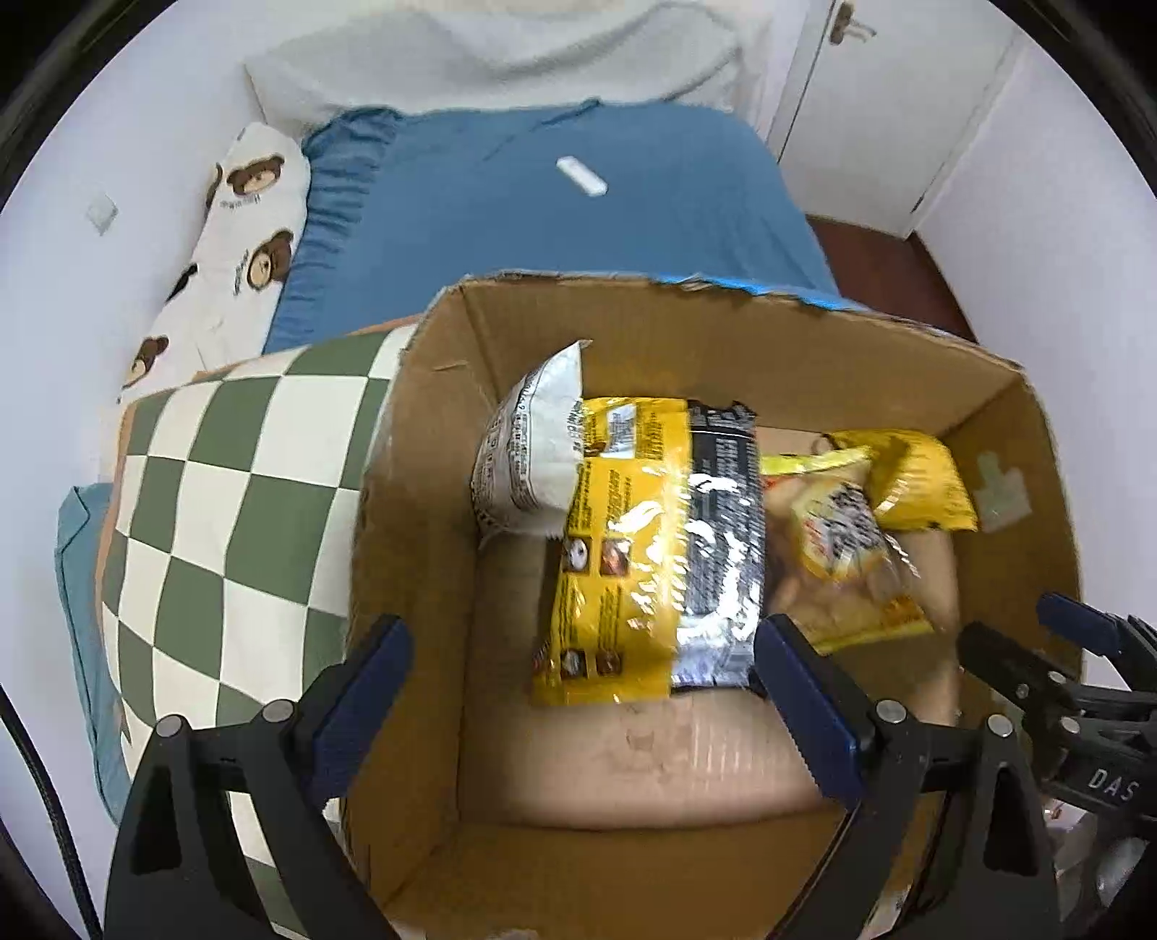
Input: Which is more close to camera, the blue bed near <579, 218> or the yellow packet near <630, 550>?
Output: The yellow packet.
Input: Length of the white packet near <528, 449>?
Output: 7.3 centimeters.
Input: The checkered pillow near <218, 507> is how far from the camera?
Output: 23.0 centimeters.
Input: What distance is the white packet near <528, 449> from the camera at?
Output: 18.3 centimeters.
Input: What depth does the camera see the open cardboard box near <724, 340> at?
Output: 18.7 centimeters.
